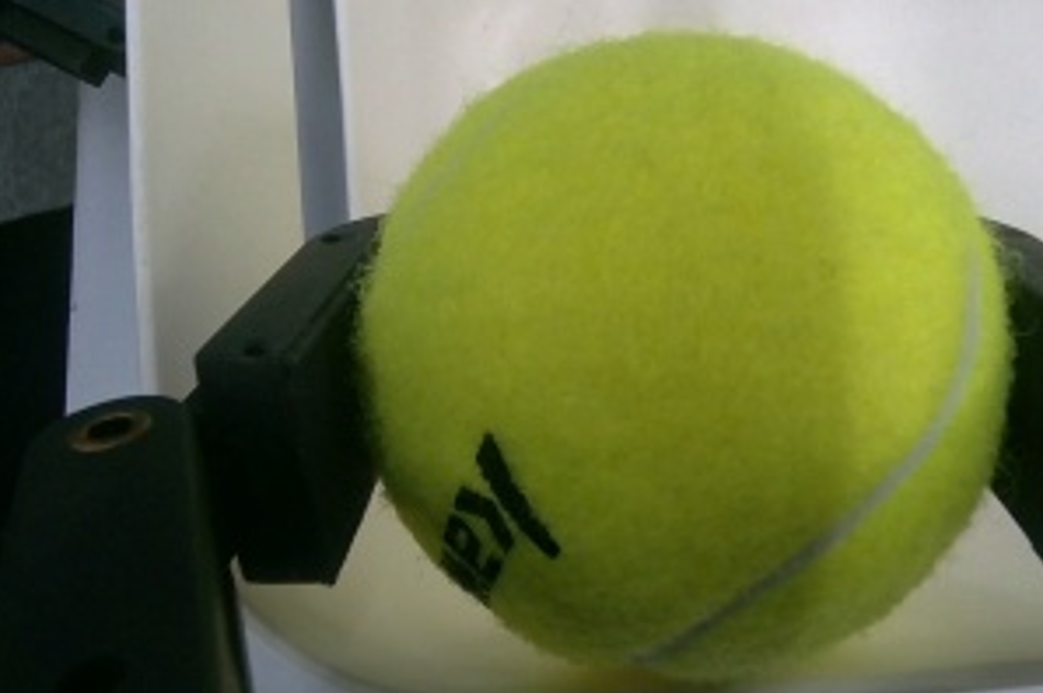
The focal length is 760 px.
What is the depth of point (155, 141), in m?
0.090
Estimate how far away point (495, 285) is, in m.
0.069
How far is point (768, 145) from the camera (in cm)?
6.9
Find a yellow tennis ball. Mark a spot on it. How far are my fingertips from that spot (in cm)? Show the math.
Where the fingertips would meet: pixel (668, 323), depth ≈ 11.2 cm
Yellow tennis ball: pixel (687, 341), depth ≈ 6.5 cm
Forward = object depth - fingertip depth = 6.5 - 11.2 = -4.7 cm
Right of the fingertips ≈ -0.2 cm
Down from the fingertips ≈ -0.1 cm
Total distance = sqrt(forward^2 + right^2 + down^2) = sqrt((-4.7)^2 + (-0.2)^2 + (-0.1)^2) = 4.7 cm
